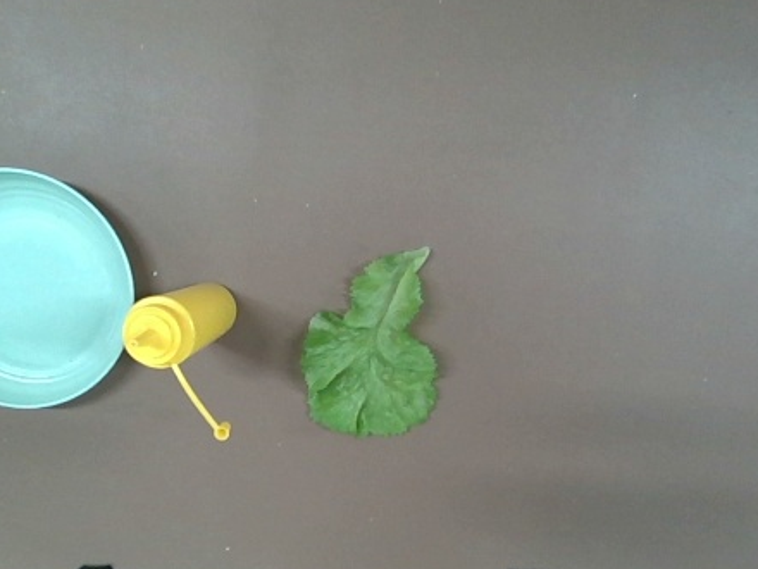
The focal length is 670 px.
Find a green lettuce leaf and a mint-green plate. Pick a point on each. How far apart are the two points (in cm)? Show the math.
Green lettuce leaf: at (369, 375), depth ≈ 56.8 cm
Mint-green plate: at (14, 269), depth ≈ 56.2 cm
Offset across the image ≈ 31.4 cm
Depth offset = 56.8 − 56.2 = 0.6 cm
Straight-line distance = √(offset across the image² + depth offset²) = √(31.4² + 0.6²) = 31.4 cm
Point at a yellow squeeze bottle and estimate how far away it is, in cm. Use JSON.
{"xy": [167, 326], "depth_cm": 41.7}
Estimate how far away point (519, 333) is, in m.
0.565
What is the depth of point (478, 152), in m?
0.539
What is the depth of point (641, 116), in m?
0.530
